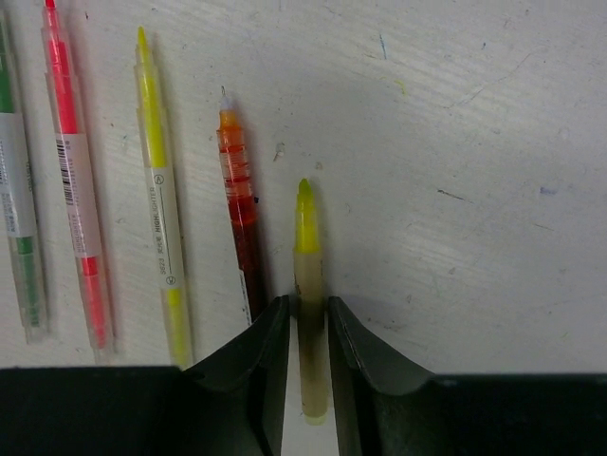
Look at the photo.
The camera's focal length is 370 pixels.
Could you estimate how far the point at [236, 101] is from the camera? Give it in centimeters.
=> 13.0 centimeters from the camera.
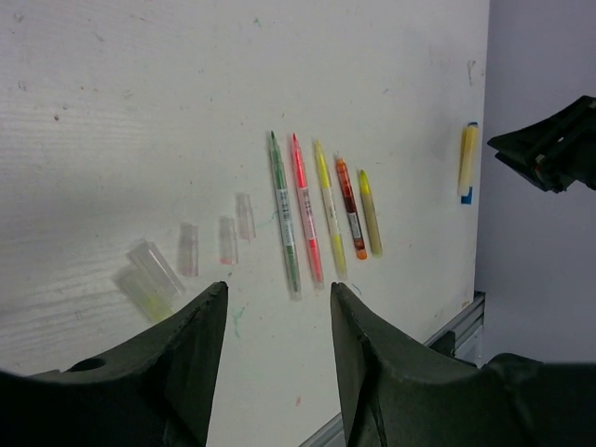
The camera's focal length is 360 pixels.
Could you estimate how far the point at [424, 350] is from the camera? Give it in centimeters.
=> 8.2 centimeters from the camera.
